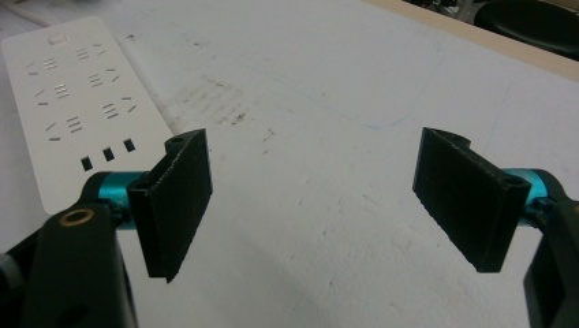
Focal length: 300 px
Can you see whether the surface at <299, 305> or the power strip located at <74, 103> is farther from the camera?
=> The power strip located at <74, 103>.
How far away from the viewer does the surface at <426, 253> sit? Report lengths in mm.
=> 195 mm.
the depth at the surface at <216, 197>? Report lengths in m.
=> 0.214 m.
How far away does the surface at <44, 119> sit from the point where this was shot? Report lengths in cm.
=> 21.3 cm.
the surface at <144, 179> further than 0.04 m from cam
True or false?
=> True.
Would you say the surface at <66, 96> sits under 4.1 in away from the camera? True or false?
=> False.
